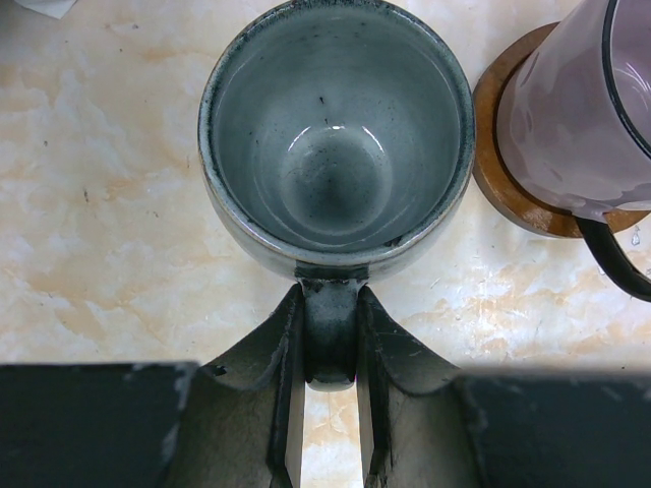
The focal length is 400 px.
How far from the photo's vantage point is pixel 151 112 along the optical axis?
205 mm

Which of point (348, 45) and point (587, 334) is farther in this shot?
point (587, 334)

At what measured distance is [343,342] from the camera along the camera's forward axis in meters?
0.09

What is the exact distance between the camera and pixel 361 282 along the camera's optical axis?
0.398 feet

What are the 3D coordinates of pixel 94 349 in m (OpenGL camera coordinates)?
(-0.124, -0.055, -0.206)

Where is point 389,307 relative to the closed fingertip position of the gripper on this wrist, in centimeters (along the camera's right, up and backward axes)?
(2.9, -1.3, -5.7)

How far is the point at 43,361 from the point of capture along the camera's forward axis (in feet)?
0.67

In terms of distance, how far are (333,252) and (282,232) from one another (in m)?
0.02

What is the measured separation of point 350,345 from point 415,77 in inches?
3.17

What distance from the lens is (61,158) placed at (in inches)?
8.07

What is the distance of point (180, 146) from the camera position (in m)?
0.20

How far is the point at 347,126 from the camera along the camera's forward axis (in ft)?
0.45

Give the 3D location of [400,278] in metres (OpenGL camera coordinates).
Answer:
(0.036, -0.017, -0.206)

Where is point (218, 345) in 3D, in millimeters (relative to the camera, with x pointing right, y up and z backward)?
(-59, -52, -206)

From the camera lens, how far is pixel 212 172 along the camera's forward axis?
105 millimetres

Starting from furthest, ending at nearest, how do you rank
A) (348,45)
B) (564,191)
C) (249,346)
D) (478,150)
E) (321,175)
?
1. (478,150)
2. (564,191)
3. (321,175)
4. (348,45)
5. (249,346)

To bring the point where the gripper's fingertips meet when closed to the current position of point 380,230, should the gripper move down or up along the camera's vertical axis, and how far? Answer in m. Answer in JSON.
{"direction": "up", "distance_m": 0.024}

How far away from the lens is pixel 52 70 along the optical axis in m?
0.20

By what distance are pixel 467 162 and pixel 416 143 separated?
0.079 feet

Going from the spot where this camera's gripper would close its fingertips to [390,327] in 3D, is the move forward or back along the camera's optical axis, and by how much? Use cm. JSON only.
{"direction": "back", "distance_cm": 4.8}

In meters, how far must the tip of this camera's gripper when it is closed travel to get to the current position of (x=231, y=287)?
0.08

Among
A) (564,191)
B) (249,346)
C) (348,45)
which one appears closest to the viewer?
(249,346)

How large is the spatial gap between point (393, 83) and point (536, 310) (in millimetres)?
148

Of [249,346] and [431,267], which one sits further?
[431,267]

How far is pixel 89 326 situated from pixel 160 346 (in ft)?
0.13

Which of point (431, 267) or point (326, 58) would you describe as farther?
point (431, 267)

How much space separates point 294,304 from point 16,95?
20.0cm
